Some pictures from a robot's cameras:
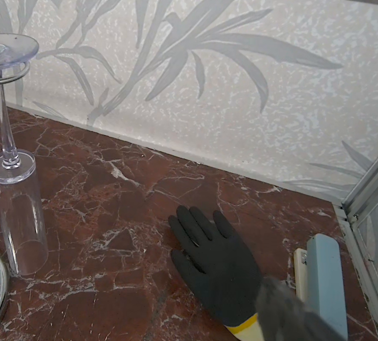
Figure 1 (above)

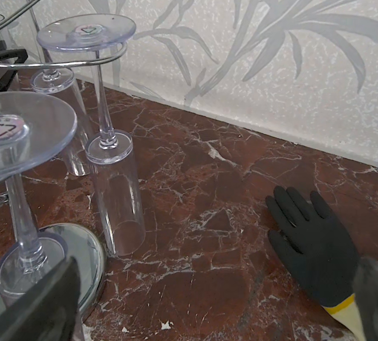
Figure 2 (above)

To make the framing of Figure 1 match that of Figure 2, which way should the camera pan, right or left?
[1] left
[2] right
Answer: 1
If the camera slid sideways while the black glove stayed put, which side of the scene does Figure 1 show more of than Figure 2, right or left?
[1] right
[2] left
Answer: 1
